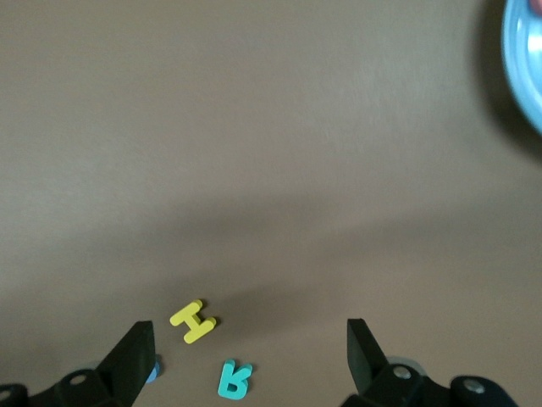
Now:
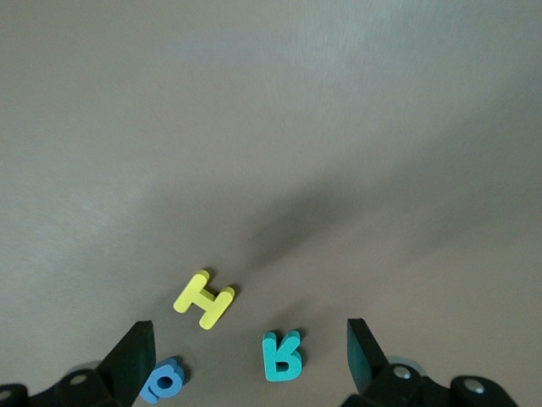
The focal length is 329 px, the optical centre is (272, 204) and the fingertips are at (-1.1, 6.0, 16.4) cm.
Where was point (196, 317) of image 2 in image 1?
[182, 332]
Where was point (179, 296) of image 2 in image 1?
[176, 313]
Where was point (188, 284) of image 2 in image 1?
[185, 307]
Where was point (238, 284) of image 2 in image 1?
[220, 317]
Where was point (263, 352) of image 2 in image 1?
[222, 373]
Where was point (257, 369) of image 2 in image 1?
[214, 383]
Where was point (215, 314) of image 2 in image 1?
[197, 334]
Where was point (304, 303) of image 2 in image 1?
[263, 346]
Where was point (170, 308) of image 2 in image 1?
[167, 319]
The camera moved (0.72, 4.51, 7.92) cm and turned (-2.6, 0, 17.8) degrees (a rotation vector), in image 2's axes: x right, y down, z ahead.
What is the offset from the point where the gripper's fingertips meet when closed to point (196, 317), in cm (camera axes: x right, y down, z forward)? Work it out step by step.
In image 1: (182, 332)
Lens distortion: small
Without the rotation = (182, 332) rotated by (2.6, 0, -17.8) degrees = (224, 336)
Shift in x = 224 - 196 = 28 px
Pixels from centre = 224 - 272 = -48 px
Depth = (focal length * move right - pixels from centre * move ahead) / shift = (329 * 0.72 - (-48) * 7.92) / 28 = (236.88 - (-380.16)) / 28 = 617.04 / 28 = 22.0 cm
Right of the camera = (x - centre x) * depth / focal length = (196 - 272) * 22.0 / 329 = -5.1 cm
Down from the camera = (y - centre y) * depth / focal length = (317 - 204) * 22.0 / 329 = 7.6 cm
From the fingertips = (right, down, depth) - fingertips = (-5.1, 7.6, 22.0) - (-1.1, 6.0, 16.4) = (-4.0, 1.6, 5.6) cm
Between the fingers? no
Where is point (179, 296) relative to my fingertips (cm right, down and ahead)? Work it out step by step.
In image 1: (176, 313)
Lens distortion: small
Without the rotation = (176, 313) rotated by (2.6, 0, -17.8) degrees = (213, 320)
Shift in x = 213 - 179 = 34 px
Pixels from centre = 213 - 272 = -59 px
Depth = (focal length * move right - pixels from centre * move ahead) / shift = (329 * 0.72 - (-59) * 7.92) / 34 = (236.88 - (-467.28)) / 34 = 704.16 / 34 = 20.7 cm
Right of the camera = (x - centre x) * depth / focal length = (179 - 272) * 20.7 / 329 = -5.9 cm
Down from the camera = (y - centre y) * depth / focal length = (296 - 204) * 20.7 / 329 = 5.8 cm
From the fingertips = (right, down, depth) - fingertips = (-5.9, 5.8, 20.7) - (-1.1, 6.0, 16.4) = (-4.8, -0.2, 4.3) cm
Between the fingers? no
